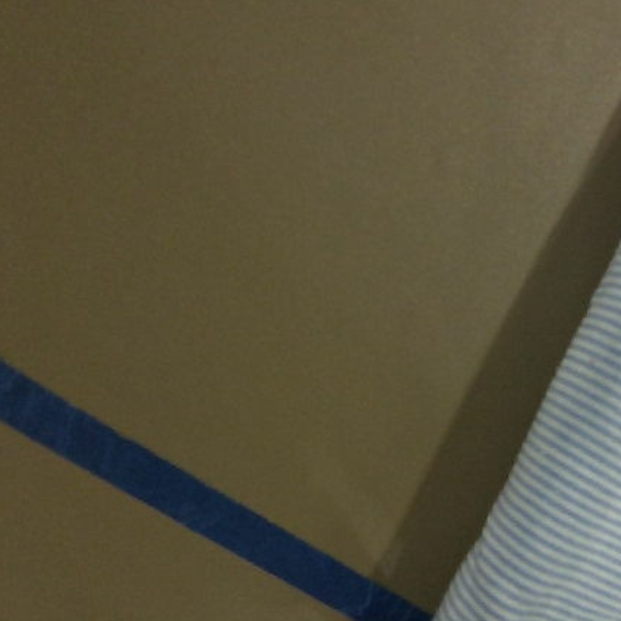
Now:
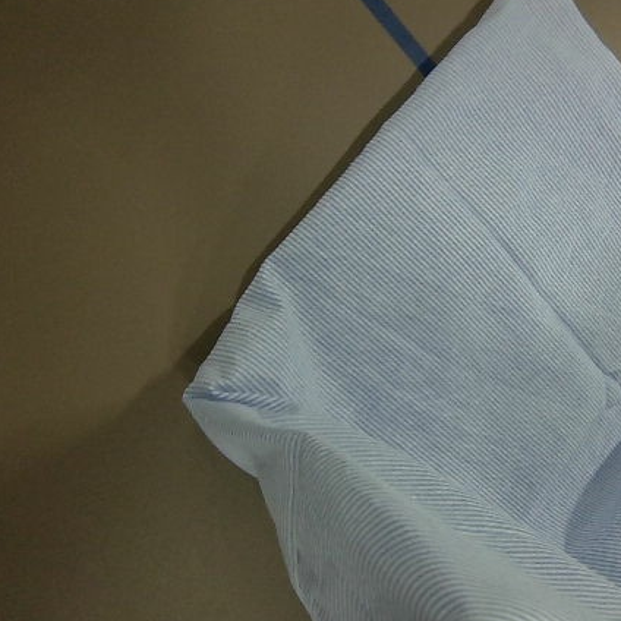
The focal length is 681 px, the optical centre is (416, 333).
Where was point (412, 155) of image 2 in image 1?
out of view
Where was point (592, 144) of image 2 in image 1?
out of view
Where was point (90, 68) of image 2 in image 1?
out of view
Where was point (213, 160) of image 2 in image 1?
out of view
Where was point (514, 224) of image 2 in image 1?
out of view
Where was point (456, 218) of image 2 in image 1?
out of view
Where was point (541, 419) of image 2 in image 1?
out of view
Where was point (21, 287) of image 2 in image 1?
out of view
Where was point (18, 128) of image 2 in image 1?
out of view
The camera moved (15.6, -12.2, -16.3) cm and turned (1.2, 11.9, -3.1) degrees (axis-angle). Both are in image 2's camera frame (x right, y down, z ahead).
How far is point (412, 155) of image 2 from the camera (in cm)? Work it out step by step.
In image 1: out of view, so can't triangulate
Depth ≈ 37.1 cm
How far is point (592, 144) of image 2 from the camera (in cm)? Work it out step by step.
In image 1: out of view, so can't triangulate
Depth ≈ 42.3 cm
